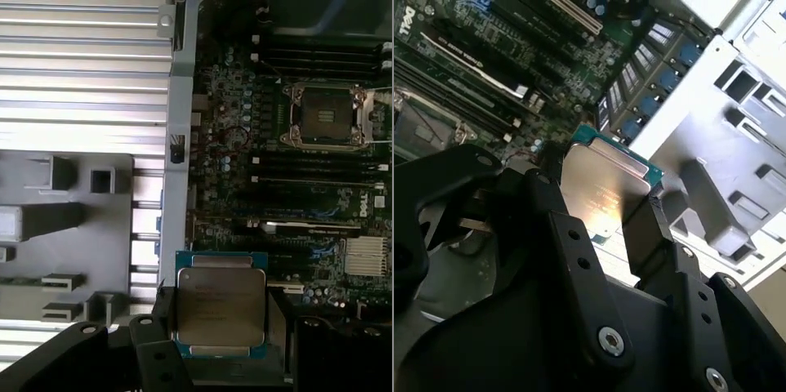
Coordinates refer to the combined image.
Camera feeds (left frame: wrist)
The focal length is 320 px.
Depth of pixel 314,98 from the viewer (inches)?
Approximately 14 inches.

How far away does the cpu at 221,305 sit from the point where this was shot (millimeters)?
I'd estimate 156 millimeters.

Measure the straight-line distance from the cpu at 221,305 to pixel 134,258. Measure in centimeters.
That's roughly 26 centimeters.

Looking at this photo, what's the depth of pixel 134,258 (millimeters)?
Estimated at 396 millimeters.

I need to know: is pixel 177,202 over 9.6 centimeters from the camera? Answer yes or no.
yes

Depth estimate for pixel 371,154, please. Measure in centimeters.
About 37 centimeters.

